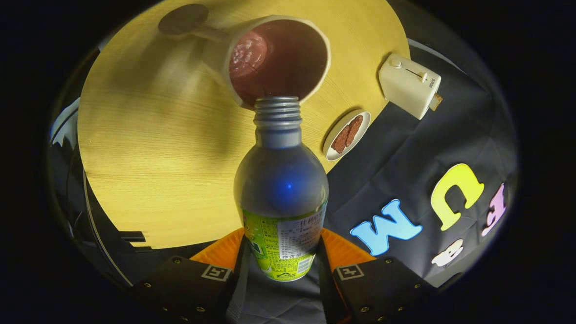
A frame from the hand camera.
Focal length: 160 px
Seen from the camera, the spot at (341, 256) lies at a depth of 8.9 cm.
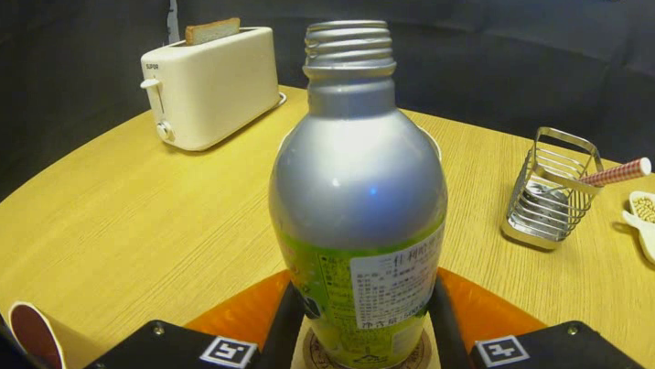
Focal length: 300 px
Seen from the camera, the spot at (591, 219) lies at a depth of 23.3 cm.
